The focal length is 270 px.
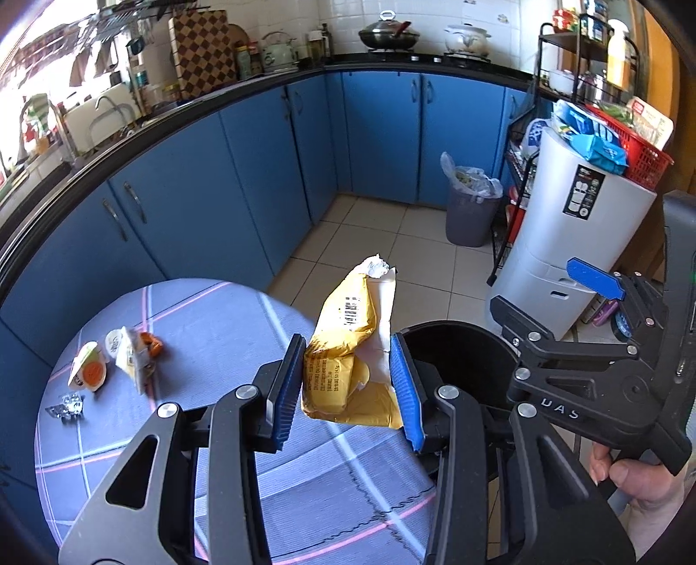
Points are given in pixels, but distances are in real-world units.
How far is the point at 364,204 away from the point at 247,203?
787 millimetres

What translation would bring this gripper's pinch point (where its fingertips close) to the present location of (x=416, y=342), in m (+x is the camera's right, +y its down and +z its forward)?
(0.092, 0.049, 0.212)

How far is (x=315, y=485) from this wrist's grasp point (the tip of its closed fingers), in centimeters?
13.1

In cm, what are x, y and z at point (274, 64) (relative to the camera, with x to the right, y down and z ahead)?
(-37.4, -110.6, 101.3)

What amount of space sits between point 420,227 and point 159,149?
3.785 ft

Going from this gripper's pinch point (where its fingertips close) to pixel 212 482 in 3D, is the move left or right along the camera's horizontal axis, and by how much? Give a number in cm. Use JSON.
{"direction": "left", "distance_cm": 2.9}

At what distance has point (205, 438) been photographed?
0.200ft

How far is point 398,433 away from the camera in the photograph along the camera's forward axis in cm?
18.7

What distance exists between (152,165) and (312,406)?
62.6 cm

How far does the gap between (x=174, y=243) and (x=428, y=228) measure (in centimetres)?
111.0

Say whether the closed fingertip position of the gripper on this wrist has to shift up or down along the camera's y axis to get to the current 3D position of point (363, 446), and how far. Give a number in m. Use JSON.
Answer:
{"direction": "down", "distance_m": 0.097}

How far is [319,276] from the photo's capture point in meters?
1.118

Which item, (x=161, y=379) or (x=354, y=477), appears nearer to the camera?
(x=354, y=477)

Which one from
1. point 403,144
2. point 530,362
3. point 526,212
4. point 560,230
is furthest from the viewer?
point 403,144

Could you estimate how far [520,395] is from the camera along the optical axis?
0.092m

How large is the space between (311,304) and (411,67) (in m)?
1.095

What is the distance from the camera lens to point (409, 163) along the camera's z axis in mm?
1208

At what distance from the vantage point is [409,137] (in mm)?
1104

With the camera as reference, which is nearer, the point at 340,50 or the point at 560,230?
the point at 560,230

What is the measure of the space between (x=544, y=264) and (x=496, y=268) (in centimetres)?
34.7

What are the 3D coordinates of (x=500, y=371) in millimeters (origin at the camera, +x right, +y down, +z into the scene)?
(210, 127, 310)

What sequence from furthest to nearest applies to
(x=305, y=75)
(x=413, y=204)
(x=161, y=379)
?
(x=413, y=204) → (x=305, y=75) → (x=161, y=379)

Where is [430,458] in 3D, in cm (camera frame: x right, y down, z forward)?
(14.2, 30.4, 36.6)

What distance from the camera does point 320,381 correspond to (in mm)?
103

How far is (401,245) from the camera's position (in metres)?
1.213

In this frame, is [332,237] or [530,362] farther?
[332,237]

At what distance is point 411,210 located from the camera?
1387 mm
